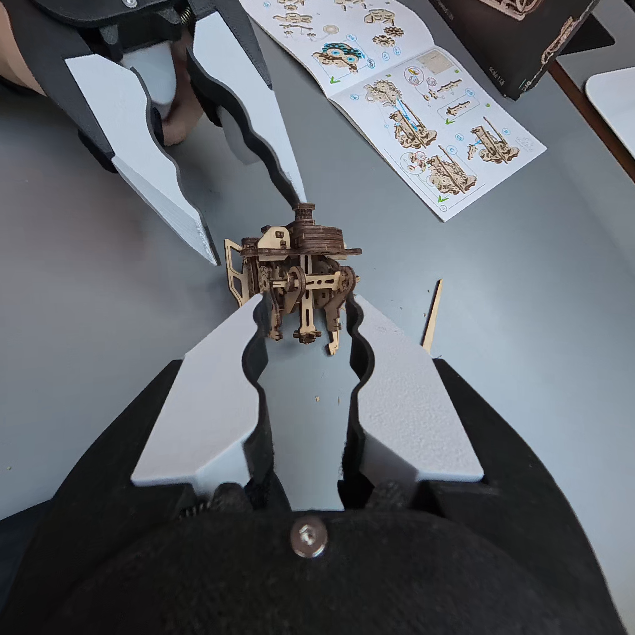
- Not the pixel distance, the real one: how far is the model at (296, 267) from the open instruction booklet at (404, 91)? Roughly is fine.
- 24 cm
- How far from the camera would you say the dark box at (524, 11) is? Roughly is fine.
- 26 cm
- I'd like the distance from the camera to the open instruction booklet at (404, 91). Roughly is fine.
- 29 cm
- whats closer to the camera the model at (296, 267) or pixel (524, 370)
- the model at (296, 267)
